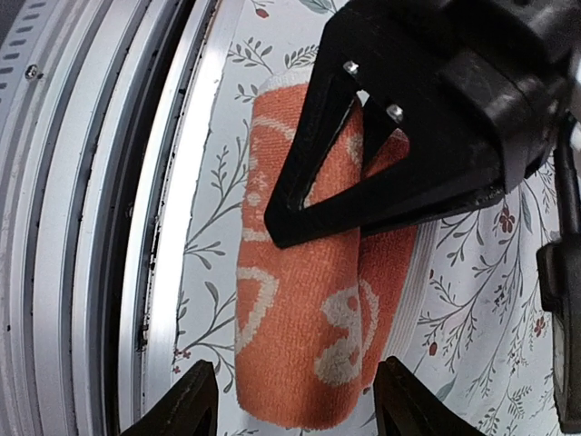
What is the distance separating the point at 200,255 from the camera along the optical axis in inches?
5.54

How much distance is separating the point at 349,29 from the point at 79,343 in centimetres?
18.5

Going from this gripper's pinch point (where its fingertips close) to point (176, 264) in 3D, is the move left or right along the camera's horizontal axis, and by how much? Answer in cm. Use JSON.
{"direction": "left", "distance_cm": 5.7}

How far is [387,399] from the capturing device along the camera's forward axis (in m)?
0.08

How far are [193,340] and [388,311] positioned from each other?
9.3 cm

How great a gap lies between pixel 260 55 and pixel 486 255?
0.17m

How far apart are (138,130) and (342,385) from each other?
0.16m

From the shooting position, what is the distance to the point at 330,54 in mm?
85

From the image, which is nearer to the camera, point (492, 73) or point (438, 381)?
point (492, 73)

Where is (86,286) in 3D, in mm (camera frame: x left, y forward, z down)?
(105, 132, 36)

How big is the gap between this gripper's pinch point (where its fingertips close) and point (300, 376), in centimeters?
0.2

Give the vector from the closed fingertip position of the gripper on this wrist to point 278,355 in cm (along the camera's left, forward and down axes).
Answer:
(0.6, 0.3, -0.6)

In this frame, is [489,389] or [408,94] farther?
[489,389]

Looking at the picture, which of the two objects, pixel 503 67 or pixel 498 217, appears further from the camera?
pixel 498 217

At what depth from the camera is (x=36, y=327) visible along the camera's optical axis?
125 millimetres

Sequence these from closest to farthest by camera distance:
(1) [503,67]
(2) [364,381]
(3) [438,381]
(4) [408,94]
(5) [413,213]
1. (1) [503,67]
2. (4) [408,94]
3. (5) [413,213]
4. (2) [364,381]
5. (3) [438,381]

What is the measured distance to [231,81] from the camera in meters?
0.15

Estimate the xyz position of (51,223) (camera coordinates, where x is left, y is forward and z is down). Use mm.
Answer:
(128, 131, 4)

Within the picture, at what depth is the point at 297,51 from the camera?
0.15m

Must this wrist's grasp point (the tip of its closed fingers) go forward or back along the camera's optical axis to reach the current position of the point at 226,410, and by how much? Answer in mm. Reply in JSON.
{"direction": "forward", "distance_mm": 43}

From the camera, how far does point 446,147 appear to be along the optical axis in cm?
6.1

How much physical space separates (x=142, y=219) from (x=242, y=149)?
6.8 cm

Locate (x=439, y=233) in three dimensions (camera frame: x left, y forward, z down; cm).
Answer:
(-8.0, 15.5, 1.0)

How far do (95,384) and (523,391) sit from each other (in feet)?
0.94

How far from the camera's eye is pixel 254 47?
15.1cm

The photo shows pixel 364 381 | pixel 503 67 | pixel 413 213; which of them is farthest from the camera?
pixel 364 381

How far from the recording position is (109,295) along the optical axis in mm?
145
